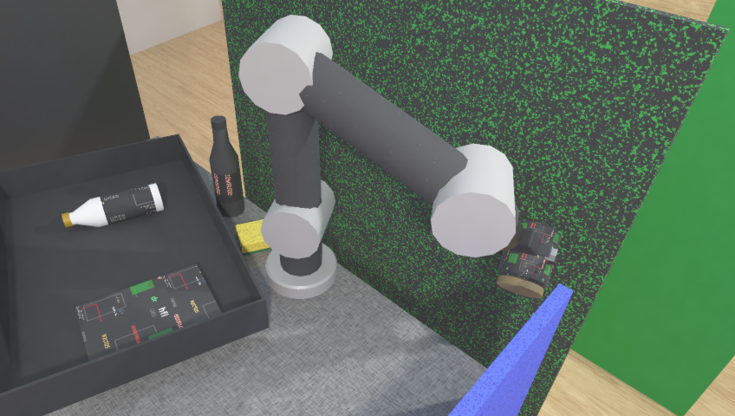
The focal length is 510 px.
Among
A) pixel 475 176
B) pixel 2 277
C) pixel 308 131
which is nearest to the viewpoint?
pixel 475 176

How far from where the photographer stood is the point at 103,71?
50.34 inches

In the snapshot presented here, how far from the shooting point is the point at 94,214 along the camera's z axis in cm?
104.8

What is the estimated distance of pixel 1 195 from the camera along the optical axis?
1.12m

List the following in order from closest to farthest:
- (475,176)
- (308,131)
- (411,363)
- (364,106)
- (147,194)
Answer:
(475,176), (364,106), (308,131), (411,363), (147,194)

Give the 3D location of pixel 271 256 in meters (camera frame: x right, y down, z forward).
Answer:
(-0.188, 0.095, 1.002)

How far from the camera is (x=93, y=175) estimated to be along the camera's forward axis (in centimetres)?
120.8

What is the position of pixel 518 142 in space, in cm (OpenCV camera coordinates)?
(27.7, -12.0, 93.3)

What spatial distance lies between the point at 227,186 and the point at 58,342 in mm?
419

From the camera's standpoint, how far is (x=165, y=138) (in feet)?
4.09

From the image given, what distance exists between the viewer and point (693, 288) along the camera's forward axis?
140.8cm

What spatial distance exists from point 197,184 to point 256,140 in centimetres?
40.9

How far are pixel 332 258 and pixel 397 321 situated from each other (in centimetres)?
17.9

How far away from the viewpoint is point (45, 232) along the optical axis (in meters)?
1.07

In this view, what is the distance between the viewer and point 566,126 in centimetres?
85.6

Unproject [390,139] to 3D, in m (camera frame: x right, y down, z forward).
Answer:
(0.030, -0.090, 0.671)

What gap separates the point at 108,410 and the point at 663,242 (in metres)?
1.38

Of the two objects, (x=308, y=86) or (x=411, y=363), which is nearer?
(x=308, y=86)

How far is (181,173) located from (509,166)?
85.7cm

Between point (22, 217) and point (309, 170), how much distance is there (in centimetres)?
71.0

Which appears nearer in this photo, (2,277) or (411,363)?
(411,363)

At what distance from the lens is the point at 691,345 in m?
1.49

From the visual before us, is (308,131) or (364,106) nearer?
(364,106)
